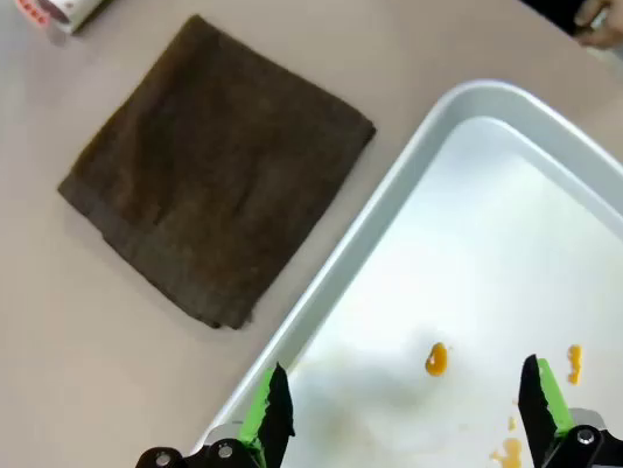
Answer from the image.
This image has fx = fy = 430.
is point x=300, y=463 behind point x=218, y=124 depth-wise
no
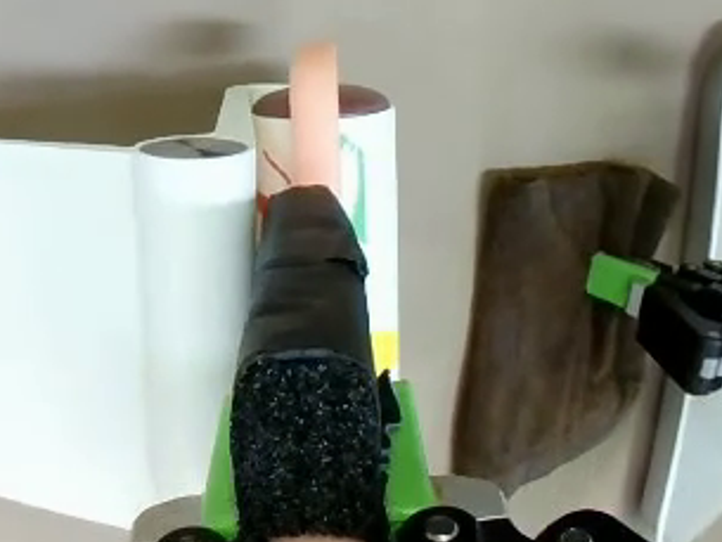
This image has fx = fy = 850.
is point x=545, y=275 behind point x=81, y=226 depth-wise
yes
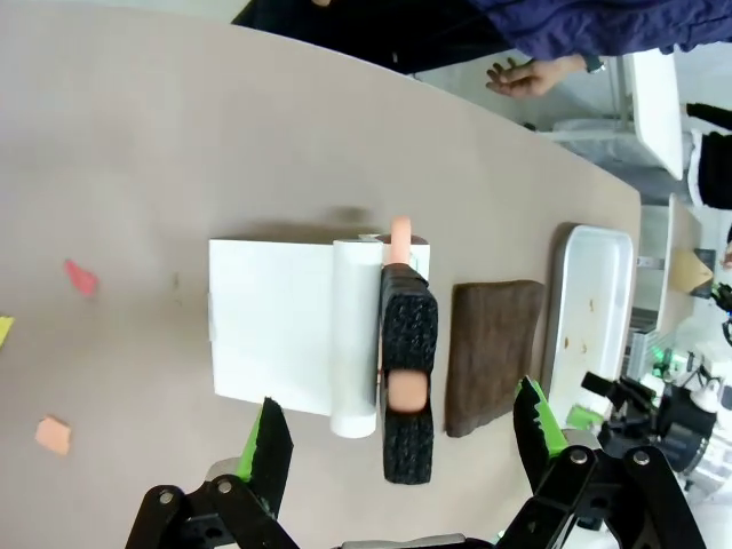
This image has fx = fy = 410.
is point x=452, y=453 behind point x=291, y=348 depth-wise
yes
